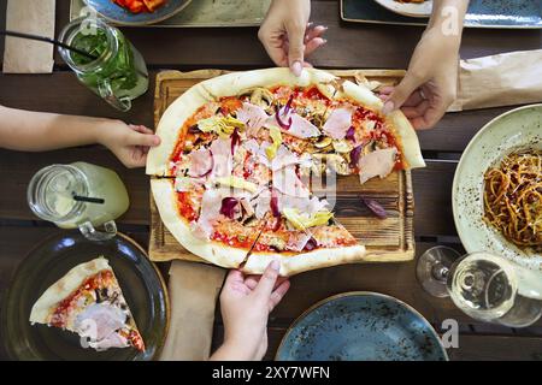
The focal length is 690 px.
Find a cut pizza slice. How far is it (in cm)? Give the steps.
Pixel: (302, 244)
Edges: (252, 248), (363, 246)
Size in pixels = sqrt((363 - 252)**2 + (248 - 246)**2) = 111 px
True size ~ 14.4 cm
Depth = focal length * true size / size in pixels = 690 * 14.4 / 111 = 89.5 cm
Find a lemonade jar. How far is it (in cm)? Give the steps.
Pixel: (80, 197)
Edges: (29, 185), (125, 209)
Size in pixels = sqrt((125 - 29)**2 + (209 - 185)**2) = 99 px
True size ~ 12.1 cm
Depth = focal length * true size / size in pixels = 690 * 12.1 / 99 = 84.3 cm
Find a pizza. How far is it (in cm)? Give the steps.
Pixel: (270, 165)
Edges: (154, 199), (412, 129)
Size in pixels = sqrt((412 - 154)**2 + (199 - 129)**2) = 267 px
True size ~ 35.2 cm
Depth = focal length * true size / size in pixels = 690 * 35.2 / 267 = 91.0 cm
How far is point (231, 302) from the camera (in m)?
0.856
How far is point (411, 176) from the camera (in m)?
0.914
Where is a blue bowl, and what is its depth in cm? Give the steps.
Pixel: (361, 332)
Edges: (287, 332), (436, 333)
Size in pixels = sqrt((436 - 287)**2 + (333 - 332)**2) = 149 px
True size ~ 19.2 cm
Depth = focal length * true size / size in pixels = 690 * 19.2 / 149 = 88.9 cm
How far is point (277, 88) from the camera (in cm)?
92.0
